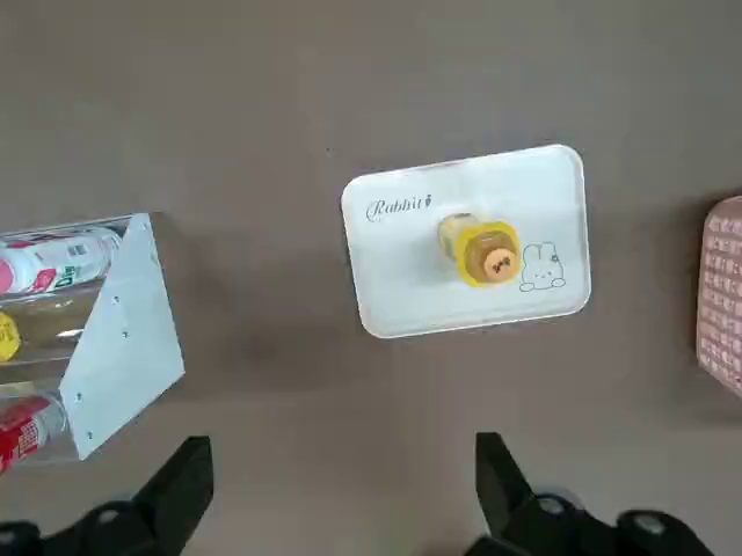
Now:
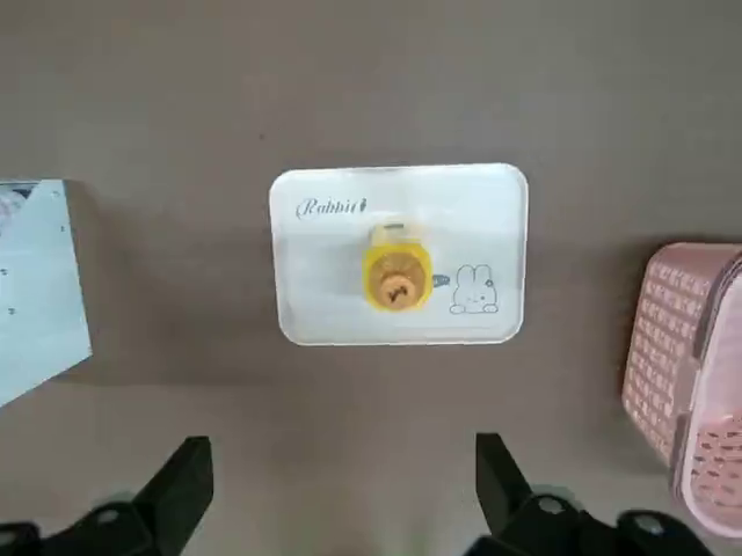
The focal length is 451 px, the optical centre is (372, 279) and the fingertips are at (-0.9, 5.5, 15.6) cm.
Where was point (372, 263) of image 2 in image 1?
[467, 242]
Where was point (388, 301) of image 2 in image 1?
[493, 273]
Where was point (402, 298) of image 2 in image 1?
[505, 269]
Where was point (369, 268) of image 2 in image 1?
[464, 247]
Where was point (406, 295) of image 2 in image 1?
[508, 266]
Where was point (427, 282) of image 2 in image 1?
[518, 255]
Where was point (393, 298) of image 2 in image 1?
[497, 269]
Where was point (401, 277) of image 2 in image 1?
[503, 249]
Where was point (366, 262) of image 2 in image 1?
[461, 242]
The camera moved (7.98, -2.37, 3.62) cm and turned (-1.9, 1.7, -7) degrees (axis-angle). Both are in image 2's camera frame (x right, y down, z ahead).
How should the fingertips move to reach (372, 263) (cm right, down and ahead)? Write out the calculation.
In image 1: (467, 242)
Lens distortion: small
Corrected for the turn = (467, 242) rotated by (1.9, -1.7, 7) degrees = (458, 238)
Disparity in x = 458 - 372 = 86 px
Pixels from centre = 458 - 372 = 86 px
Depth = (focal length * move right - pixels from centre * move ahead) / disparity = (451 * 7.98 - 86 * 3.62) / 86 = (3598.98 - 311.32) / 86 = 3287.66 / 86 = 38.2 cm
Right of the camera = (x - centre x) * depth / focal length = (372 - 372) * 38.2 / 451 = 0.0 cm
Down from the camera = (y - centre y) * depth / focal length = (263 - 279) * 38.2 / 451 = -1.4 cm
From the fingertips = (right, down, depth) - fingertips = (0.0, -1.4, 38.2) - (-0.9, 5.5, 15.6) = (0.9, -6.9, 22.6) cm
Would the fingertips close on that exact spot? no
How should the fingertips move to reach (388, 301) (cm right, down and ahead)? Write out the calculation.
In image 1: (493, 273)
Lens distortion: small
Corrected for the turn = (493, 273) rotated by (1.9, -1.7, 7) degrees = (480, 272)
Disparity in x = 480 - 388 = 92 px
Pixels from centre = 480 - 372 = 108 px
Depth = (focal length * move right - pixels from centre * move ahead) / disparity = (451 * 7.98 - 108 * 3.62) / 92 = (3598.98 - 390.96) / 92 = 3208.02 / 92 = 34.9 cm
Right of the camera = (x - centre x) * depth / focal length = (388 - 372) * 34.9 / 451 = 1.2 cm
Down from the camera = (y - centre y) * depth / focal length = (301 - 279) * 34.9 / 451 = 1.7 cm
From the fingertips = (right, down, depth) - fingertips = (1.2, 1.7, 34.9) - (-0.9, 5.5, 15.6) = (2.1, -3.8, 19.3) cm
Would the fingertips close on that exact spot? no
